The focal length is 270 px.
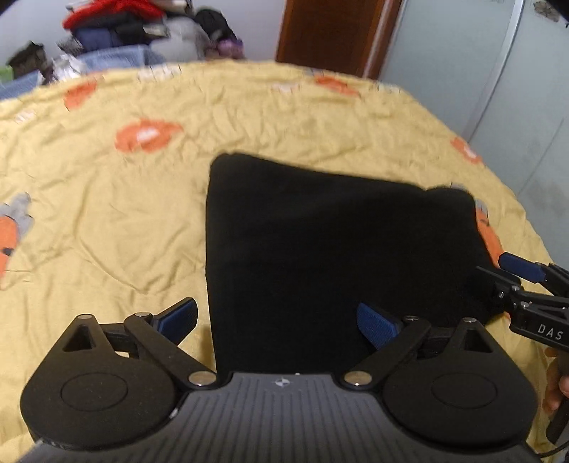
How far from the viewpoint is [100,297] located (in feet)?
0.51

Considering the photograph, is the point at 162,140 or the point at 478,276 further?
the point at 162,140

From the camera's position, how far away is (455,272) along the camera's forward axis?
0.670 ft

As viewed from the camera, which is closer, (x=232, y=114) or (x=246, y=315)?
(x=246, y=315)

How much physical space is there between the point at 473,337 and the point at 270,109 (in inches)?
15.63

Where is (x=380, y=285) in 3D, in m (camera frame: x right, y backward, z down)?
(0.074, -0.190, 0.034)

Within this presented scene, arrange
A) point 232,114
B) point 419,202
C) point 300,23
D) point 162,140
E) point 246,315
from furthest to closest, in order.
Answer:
1. point 300,23
2. point 232,114
3. point 162,140
4. point 419,202
5. point 246,315

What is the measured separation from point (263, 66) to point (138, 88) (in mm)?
301

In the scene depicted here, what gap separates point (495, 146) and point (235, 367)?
35.79 inches

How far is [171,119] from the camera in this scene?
0.33 meters

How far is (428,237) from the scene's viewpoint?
8.74 inches

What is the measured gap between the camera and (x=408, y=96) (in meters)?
0.59

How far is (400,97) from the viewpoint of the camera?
1.847ft

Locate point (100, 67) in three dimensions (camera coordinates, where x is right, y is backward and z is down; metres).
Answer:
(-0.592, -0.572, -0.560)

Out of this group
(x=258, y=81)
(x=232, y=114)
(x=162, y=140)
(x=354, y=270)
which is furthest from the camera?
(x=258, y=81)

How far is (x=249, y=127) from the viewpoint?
0.33 meters

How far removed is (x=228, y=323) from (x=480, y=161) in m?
0.54

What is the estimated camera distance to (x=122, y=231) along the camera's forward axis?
0.20 m

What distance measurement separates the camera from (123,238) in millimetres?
191

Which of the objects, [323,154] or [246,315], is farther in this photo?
[323,154]

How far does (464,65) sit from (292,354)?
42.45 inches

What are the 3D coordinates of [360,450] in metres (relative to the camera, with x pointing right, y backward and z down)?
(0.015, -0.037, 0.040)

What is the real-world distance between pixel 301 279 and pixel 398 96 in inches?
24.48
